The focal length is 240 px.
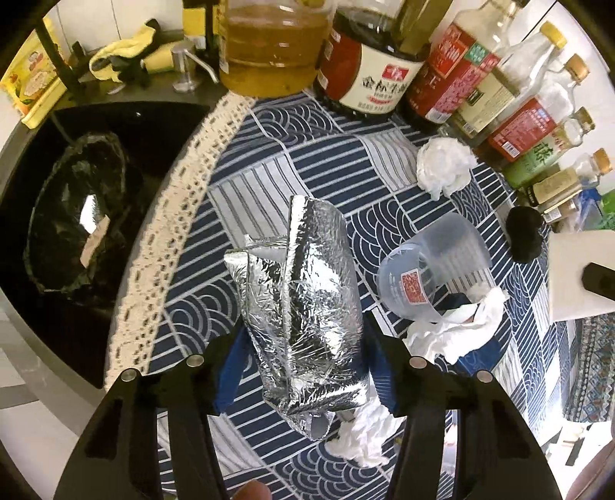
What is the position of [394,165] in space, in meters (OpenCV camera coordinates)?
(0.087, -0.093, 0.219)

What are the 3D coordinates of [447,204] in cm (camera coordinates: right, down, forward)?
(15.1, -5.7, 22.3)

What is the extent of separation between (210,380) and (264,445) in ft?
0.413

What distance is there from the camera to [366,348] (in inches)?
3.74

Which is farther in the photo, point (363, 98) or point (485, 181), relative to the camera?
point (485, 181)

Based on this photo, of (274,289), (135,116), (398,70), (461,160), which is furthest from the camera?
(135,116)

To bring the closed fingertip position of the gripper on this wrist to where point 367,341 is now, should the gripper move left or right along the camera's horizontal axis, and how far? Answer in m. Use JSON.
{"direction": "right", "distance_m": 0.025}

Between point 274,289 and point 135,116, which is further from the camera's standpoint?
point 135,116

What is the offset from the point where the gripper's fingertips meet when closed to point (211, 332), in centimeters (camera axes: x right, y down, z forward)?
(-6.9, 1.9, 2.4)

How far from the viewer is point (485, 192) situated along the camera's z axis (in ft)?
0.806

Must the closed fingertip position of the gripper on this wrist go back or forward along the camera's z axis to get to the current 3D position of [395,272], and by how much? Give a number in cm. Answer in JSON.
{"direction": "forward", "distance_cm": 2.4}

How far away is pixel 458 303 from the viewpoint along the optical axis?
0.172 metres

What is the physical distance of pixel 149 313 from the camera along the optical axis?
0.146 metres

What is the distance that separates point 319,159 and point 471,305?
0.585 feet

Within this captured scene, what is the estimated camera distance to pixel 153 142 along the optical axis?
26.1 centimetres

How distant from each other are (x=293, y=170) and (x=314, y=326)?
151 millimetres

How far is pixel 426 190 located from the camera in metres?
0.210

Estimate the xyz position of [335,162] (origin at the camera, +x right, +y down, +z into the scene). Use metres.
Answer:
(0.024, -0.087, 0.206)

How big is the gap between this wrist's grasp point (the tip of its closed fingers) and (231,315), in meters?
0.063

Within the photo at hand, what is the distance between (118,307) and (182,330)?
6.0 centimetres

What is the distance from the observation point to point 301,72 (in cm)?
19.7

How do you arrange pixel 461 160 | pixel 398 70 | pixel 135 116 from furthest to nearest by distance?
pixel 135 116 > pixel 461 160 > pixel 398 70

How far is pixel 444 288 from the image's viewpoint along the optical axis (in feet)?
0.646

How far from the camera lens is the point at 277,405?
0.089 m

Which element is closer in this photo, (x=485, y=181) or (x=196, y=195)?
(x=196, y=195)

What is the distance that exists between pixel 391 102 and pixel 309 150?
0.108m

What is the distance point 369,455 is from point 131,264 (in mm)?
232
